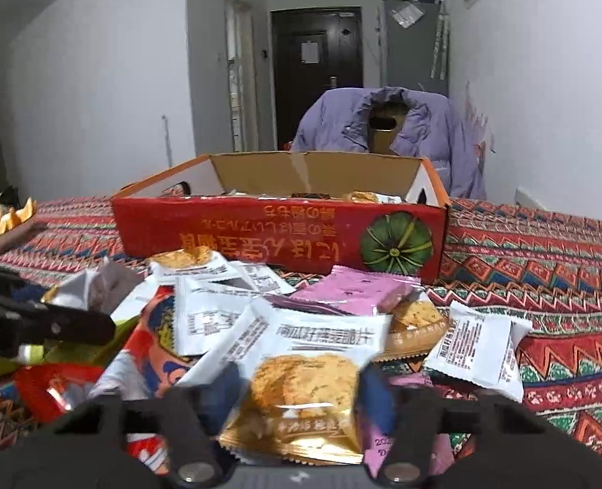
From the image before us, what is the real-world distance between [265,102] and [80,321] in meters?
4.53

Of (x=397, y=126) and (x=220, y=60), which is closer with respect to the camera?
(x=397, y=126)

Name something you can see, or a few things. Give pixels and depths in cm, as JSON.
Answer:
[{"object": "box", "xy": [280, 235], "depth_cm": 29.3}, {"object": "purple jacket", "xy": [425, 130], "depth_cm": 98.9}, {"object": "similar white-and-gold cracker packet", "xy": [304, 394], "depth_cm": 12.4}]

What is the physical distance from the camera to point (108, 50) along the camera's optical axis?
7.674ft

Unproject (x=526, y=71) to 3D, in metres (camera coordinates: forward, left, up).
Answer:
(1.048, -0.877, 0.719)

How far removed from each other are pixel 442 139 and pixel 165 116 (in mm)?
2295

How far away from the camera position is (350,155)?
473 mm

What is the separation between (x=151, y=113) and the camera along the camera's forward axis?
8.356 ft

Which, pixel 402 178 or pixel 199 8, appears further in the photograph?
pixel 199 8

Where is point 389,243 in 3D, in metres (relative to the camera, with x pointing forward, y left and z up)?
(0.270, -0.069, 0.002)

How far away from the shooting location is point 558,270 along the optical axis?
29.3 cm

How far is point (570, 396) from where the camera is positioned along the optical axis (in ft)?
0.50

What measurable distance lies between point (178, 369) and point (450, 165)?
1043mm

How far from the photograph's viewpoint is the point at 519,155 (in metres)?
1.20

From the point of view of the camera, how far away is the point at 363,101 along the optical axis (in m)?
1.03

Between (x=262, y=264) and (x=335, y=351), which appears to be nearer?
(x=335, y=351)

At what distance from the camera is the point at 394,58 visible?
2.47 meters

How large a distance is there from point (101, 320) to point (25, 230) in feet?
1.47
